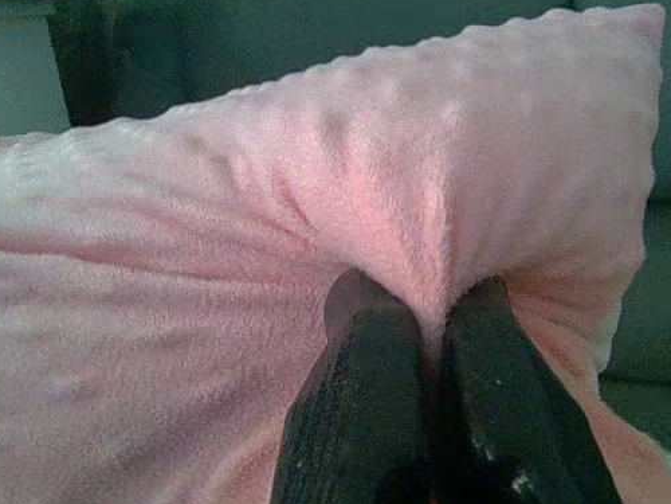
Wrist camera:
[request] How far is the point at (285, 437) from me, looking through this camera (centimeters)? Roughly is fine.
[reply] Its depth is about 7 centimeters.
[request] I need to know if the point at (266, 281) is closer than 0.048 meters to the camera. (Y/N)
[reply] N
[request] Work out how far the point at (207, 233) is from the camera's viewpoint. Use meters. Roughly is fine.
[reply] Roughly 0.12 meters.
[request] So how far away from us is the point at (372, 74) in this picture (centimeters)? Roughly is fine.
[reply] It's about 12 centimeters away.
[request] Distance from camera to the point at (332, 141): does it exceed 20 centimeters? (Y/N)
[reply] N
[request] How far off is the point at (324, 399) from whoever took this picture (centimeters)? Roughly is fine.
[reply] 6 centimeters, roughly.
